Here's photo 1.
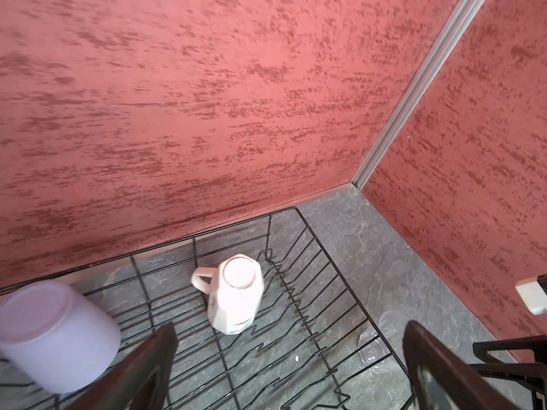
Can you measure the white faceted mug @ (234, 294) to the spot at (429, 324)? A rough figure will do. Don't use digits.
Eighteen inches.
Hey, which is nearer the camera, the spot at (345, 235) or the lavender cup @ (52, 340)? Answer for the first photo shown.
The lavender cup @ (52, 340).
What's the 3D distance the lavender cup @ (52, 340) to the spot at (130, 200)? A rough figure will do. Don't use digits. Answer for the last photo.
Eight inches.
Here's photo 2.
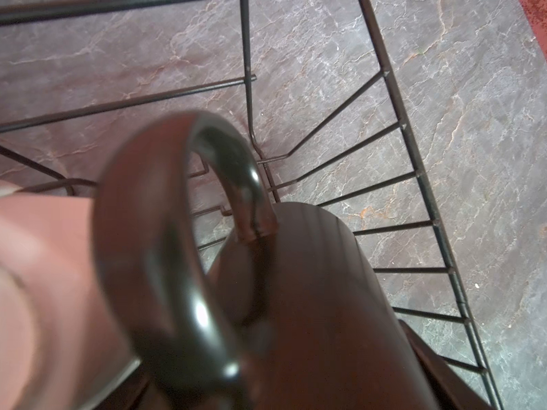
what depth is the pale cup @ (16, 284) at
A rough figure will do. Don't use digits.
Two inches.
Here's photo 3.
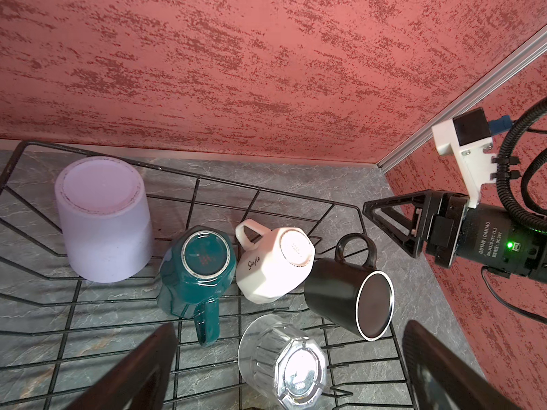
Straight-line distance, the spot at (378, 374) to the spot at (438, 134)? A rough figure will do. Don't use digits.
Sixteen inches.
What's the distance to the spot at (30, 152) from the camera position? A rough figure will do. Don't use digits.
Thirteen inches.
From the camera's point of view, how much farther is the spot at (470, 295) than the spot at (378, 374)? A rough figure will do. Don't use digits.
Eight inches.
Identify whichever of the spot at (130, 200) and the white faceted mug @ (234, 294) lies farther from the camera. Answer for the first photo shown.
The spot at (130, 200).
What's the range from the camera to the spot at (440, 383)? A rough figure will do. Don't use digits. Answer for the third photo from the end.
Three inches.
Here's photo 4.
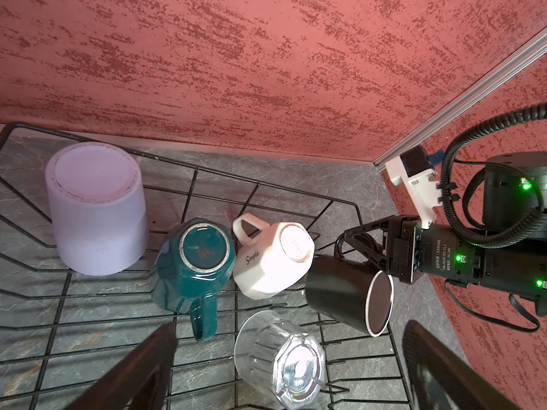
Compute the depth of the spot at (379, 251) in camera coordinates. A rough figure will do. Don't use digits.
Twelve inches.
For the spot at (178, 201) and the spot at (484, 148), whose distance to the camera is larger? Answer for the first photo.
The spot at (484, 148).
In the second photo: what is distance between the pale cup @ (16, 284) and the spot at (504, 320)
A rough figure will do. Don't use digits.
Sixteen inches.
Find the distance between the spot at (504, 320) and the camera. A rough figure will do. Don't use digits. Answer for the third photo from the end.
Ten inches.
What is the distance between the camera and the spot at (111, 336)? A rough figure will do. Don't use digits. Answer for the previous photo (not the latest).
Eleven inches.
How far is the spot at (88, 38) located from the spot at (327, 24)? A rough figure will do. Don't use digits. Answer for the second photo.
Nine inches.
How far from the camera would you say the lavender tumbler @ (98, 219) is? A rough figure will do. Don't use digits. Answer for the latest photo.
Eight inches.
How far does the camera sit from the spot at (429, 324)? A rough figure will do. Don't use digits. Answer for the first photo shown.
Twenty inches.
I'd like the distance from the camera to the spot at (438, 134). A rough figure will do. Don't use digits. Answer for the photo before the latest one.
Nine inches.
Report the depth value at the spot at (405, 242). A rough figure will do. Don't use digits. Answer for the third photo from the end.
Nine inches.
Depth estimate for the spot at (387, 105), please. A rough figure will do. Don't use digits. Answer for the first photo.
Twenty-three inches.
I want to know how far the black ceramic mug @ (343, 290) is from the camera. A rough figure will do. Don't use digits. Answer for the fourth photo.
Eleven inches.
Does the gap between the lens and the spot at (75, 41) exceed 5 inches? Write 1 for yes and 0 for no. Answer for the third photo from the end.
1
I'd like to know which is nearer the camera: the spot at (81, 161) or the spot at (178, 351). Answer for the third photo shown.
The spot at (81, 161).
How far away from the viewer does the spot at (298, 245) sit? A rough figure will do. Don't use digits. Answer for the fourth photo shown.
Eleven inches.
